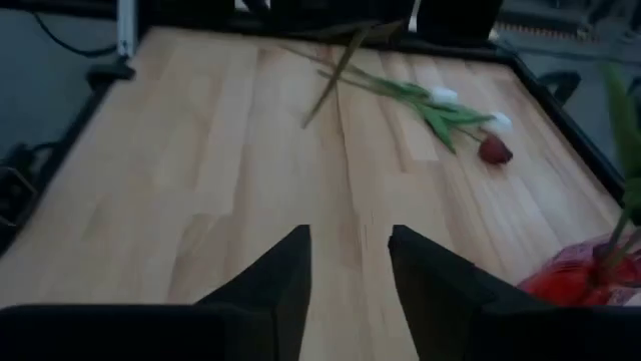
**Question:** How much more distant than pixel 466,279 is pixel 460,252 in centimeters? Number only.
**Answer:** 29.8

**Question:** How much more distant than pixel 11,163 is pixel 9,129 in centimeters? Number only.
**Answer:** 7.4

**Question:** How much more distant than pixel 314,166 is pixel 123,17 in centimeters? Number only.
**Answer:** 10.0

